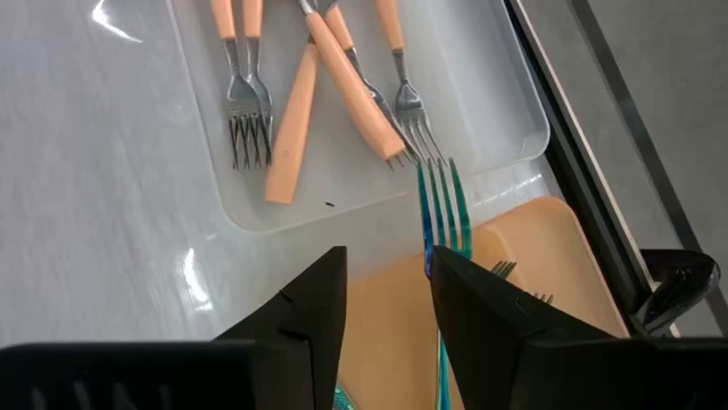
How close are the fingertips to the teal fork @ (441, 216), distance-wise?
About 8.9 centimetres.
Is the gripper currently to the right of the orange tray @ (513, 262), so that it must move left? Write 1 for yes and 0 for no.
0
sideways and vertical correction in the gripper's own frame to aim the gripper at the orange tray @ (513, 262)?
Right by 9.5 centimetres, then down by 7.3 centimetres.
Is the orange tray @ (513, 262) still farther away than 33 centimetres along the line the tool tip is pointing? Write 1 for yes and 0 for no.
0
